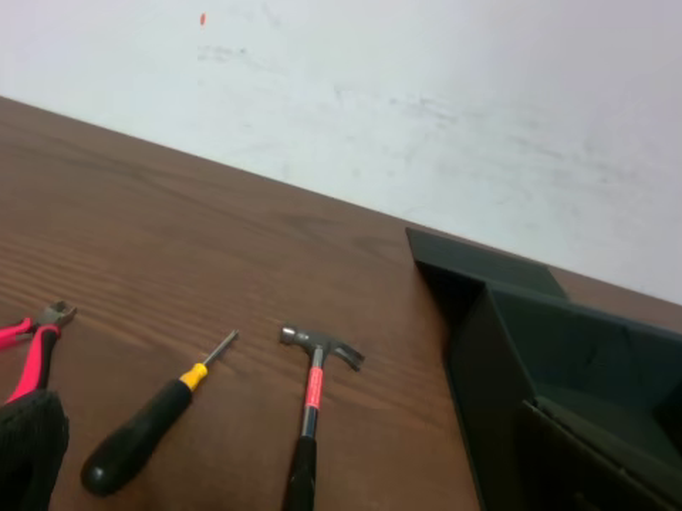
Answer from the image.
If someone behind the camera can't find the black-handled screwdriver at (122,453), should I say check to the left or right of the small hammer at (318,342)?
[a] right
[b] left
[b] left

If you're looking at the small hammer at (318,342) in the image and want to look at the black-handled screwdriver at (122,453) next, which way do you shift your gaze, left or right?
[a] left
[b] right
[a] left

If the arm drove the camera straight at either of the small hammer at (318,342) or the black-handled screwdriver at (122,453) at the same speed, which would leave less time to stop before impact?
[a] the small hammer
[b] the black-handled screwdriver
[b] the black-handled screwdriver

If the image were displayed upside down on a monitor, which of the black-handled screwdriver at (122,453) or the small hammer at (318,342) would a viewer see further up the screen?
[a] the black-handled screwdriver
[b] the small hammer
[a] the black-handled screwdriver

